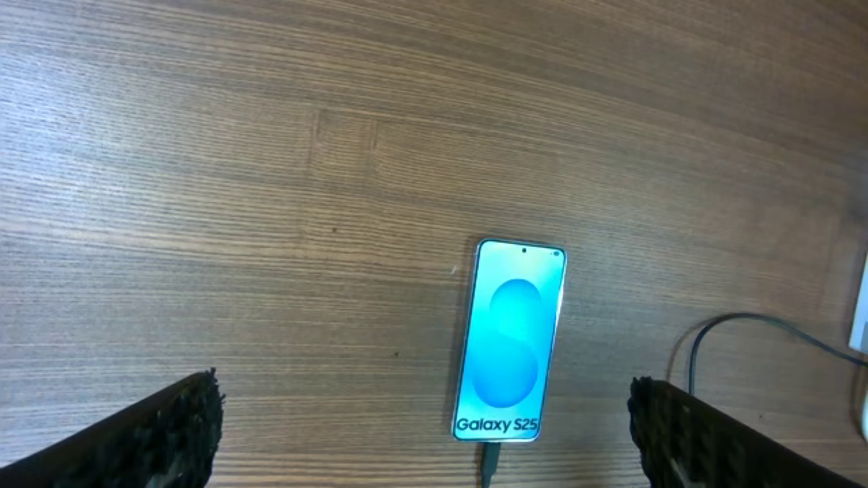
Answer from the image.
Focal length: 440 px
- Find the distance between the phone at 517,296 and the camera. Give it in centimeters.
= 31.3
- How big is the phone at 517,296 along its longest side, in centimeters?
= 14.5
